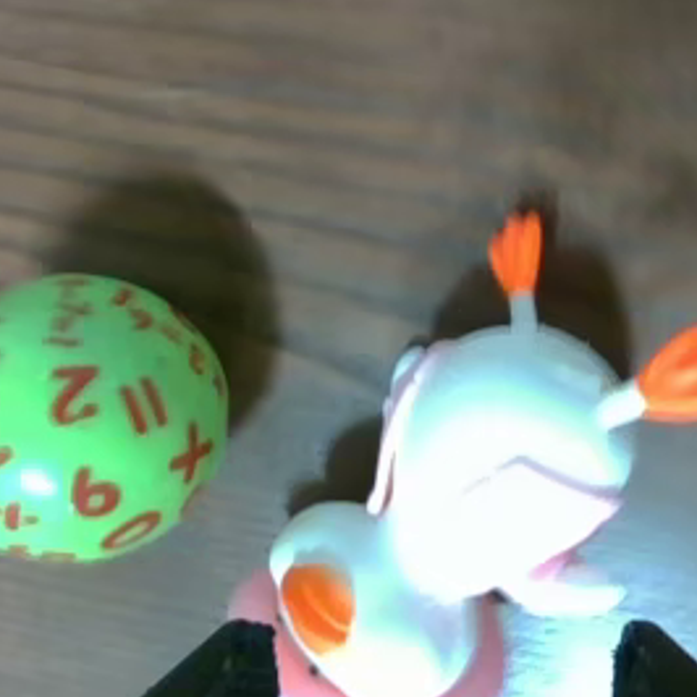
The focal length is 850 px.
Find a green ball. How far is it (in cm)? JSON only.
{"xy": [72, 417], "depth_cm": 17.0}
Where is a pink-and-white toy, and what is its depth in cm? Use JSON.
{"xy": [514, 412], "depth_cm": 17.1}
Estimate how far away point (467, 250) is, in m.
0.215
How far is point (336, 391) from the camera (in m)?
0.228
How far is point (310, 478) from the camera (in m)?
0.235
